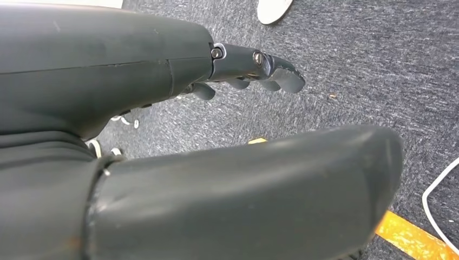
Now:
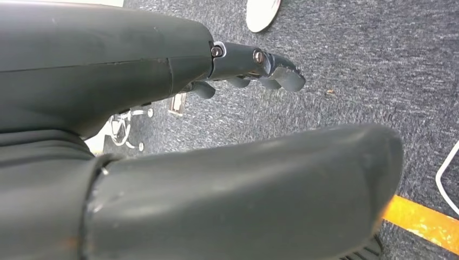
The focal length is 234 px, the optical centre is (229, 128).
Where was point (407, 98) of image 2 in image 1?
[408, 114]
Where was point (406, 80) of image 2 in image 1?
[410, 96]
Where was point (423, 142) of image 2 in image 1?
[416, 160]
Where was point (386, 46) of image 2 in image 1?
[396, 58]
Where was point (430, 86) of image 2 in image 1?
[433, 106]
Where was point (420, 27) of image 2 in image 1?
[433, 44]
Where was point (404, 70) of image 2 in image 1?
[409, 86]
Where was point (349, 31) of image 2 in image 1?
[361, 37]
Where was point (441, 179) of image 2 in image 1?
[428, 197]
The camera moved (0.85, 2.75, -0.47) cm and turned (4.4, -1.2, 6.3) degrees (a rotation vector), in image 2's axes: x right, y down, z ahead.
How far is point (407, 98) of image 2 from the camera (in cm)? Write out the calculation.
Match in image 1: (408, 114)
Lens distortion: small
With the camera's turn undone = (408, 114) rotated by (-4.4, 1.2, -6.3) degrees = (413, 112)
Parallax in y = 112 − 98 = 14 px
Pixels from centre = 112 − 128 = -16 px
Depth = (focal length × move down − pixels from centre × move ahead) ÷ parallax = (234 × 2.75 − (-16) × (-0.47)) ÷ 14 = (643.5 − 7.52) ÷ 14 = 635.98 ÷ 14 = 45.4 cm
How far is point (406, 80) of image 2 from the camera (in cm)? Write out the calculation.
Match in image 1: (410, 96)
Lens distortion: small
With the camera's turn undone = (410, 96) rotated by (-4.4, 1.2, -6.3) degrees = (412, 94)
Parallax in y = 94 − 80 = 14 px
Pixels from centre = 94 − 128 = -34 px
Depth = (focal length × move down − pixels from centre × move ahead) ÷ parallax = (234 × 2.75 − (-34) × (-0.47)) ÷ 14 = (643.5 − 15.98) ÷ 14 = 627.52 ÷ 14 = 44.8 cm
